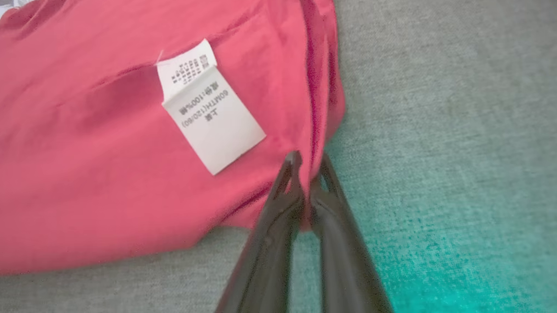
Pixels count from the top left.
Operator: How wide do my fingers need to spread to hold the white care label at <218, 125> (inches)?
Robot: That'd be about 1.0 in.
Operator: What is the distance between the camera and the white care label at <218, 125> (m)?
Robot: Somewhere near 0.101 m.
